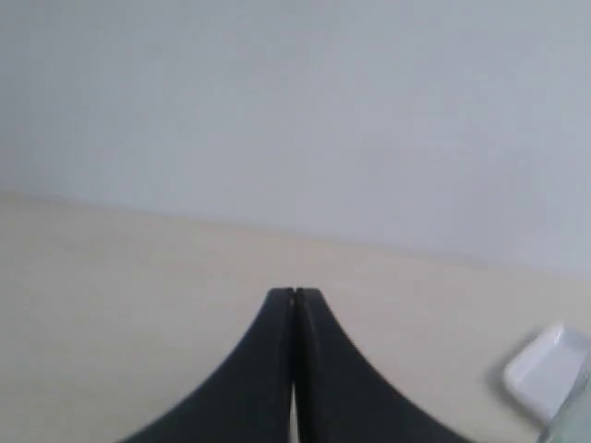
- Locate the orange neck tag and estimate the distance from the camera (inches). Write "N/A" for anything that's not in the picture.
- N/A
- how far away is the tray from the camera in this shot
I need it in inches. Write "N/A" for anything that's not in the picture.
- About 18.2 inches
